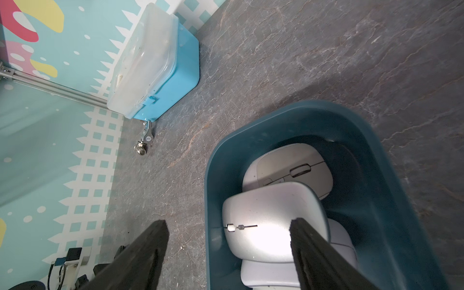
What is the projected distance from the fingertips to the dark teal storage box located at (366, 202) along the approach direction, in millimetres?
41 millimetres
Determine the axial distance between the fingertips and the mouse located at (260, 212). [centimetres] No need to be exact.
4 centimetres
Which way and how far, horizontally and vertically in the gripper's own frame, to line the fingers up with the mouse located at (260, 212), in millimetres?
27 millimetres right, 30 millimetres down
